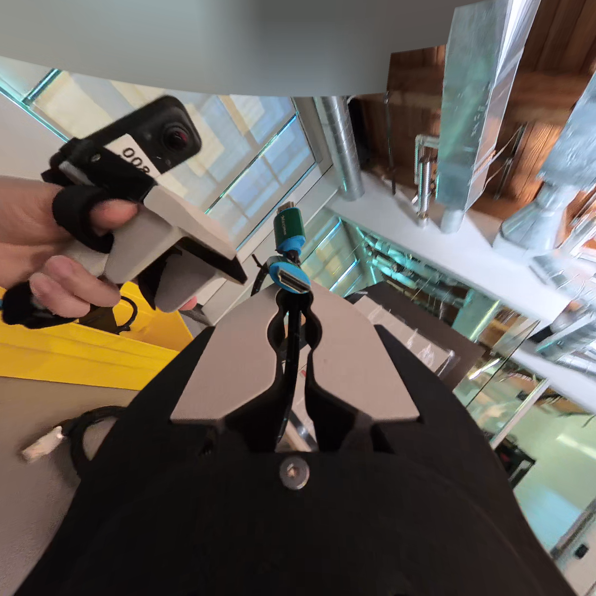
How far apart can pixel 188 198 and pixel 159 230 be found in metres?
3.133

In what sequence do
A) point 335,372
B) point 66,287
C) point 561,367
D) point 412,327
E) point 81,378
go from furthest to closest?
point 561,367 → point 412,327 → point 81,378 → point 66,287 → point 335,372

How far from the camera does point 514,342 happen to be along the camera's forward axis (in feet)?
9.219

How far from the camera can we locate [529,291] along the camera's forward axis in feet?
7.708

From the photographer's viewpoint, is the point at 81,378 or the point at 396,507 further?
the point at 81,378

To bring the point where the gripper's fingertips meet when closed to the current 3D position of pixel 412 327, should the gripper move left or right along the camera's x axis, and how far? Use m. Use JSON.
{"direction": "right", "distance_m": 0.235}

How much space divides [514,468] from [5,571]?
20.547 feet

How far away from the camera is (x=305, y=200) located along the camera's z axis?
148.73 inches

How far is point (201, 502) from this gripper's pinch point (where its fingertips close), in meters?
0.110

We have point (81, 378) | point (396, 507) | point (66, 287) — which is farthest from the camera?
point (81, 378)

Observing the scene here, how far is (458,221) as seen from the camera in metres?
2.671

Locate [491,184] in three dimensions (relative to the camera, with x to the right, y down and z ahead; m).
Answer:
(2.151, -1.264, 2.779)

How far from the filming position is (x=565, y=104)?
1.654 m

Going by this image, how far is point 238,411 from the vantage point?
0.216 feet

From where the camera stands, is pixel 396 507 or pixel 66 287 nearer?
pixel 396 507

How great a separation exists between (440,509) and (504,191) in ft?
12.150

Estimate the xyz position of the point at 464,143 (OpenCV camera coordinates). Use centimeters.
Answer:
(124.5, -115.4, 187.2)

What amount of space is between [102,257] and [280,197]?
3.785m

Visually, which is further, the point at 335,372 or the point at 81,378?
the point at 81,378

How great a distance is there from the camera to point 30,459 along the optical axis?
0.253 metres

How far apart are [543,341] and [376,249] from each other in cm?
267.2

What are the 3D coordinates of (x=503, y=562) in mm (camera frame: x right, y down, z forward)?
(33, 42, 40)

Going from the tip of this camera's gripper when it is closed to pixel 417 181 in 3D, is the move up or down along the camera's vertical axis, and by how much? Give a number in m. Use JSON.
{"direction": "up", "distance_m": 1.300}

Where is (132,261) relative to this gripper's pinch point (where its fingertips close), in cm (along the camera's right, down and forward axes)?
(-8.7, -1.3, -1.1)

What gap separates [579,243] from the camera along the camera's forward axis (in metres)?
1.901

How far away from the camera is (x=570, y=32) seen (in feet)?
5.193

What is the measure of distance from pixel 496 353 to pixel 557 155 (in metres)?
3.611
